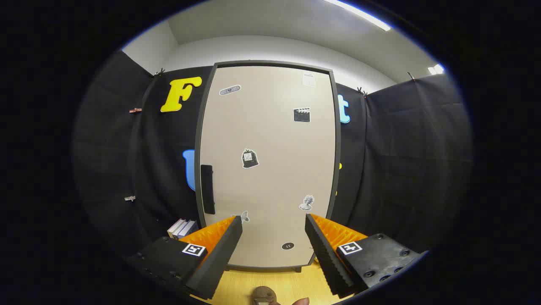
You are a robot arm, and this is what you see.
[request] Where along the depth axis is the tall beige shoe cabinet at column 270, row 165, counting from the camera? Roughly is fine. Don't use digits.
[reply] thirty-four centimetres
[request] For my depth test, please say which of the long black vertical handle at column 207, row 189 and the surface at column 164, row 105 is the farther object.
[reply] the surface at column 164, row 105
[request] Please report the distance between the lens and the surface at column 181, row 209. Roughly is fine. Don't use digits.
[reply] seventy-one centimetres
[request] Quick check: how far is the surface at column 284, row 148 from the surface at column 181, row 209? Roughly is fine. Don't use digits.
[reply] eighty-four centimetres
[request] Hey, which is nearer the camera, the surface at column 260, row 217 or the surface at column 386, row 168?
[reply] the surface at column 260, row 217
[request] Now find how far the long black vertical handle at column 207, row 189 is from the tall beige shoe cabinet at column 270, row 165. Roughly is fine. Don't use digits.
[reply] eighteen centimetres
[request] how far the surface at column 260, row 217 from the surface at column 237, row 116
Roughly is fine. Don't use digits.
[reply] thirty-one centimetres
